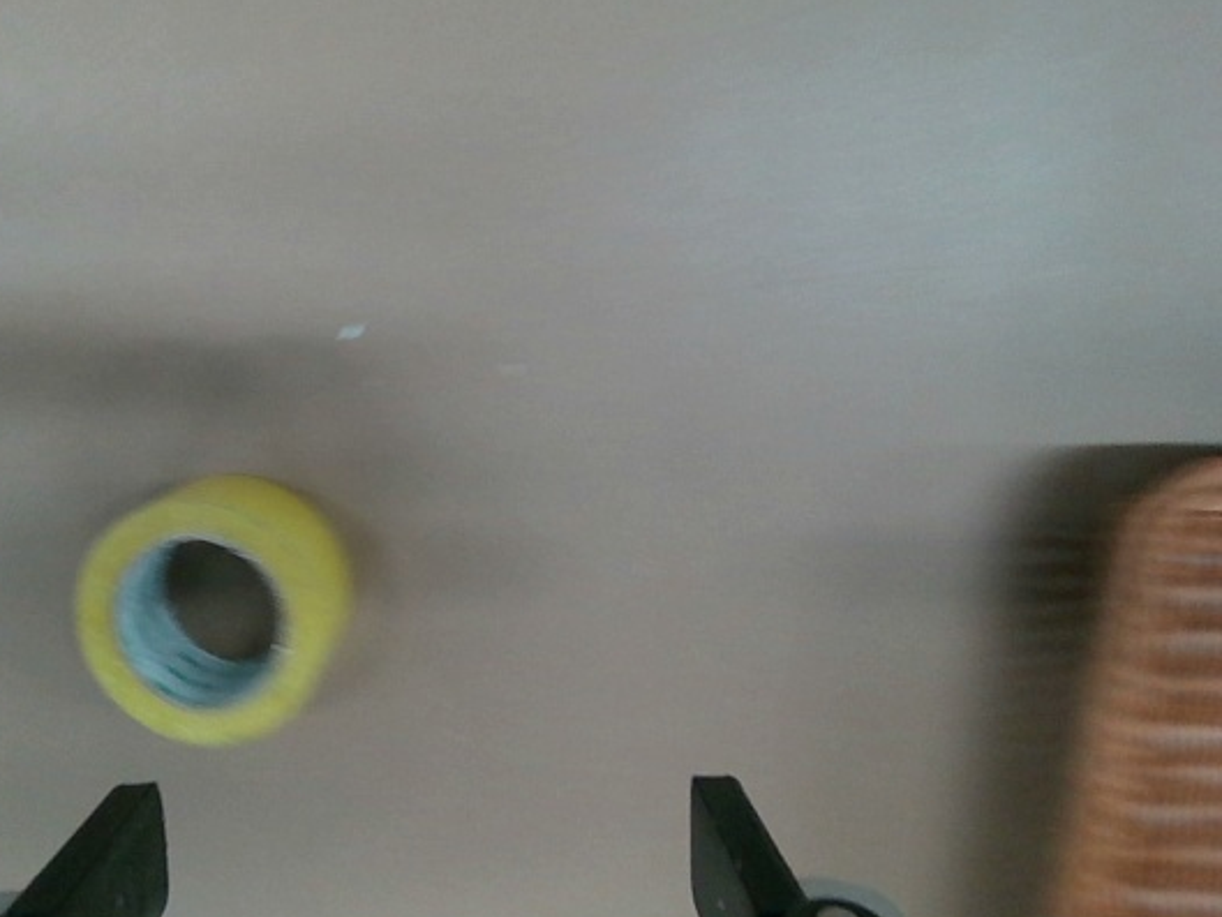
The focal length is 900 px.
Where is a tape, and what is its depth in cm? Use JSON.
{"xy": [183, 691], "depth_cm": 37.3}
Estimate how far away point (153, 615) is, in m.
0.386
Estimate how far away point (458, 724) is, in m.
0.420
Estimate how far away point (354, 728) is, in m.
0.424
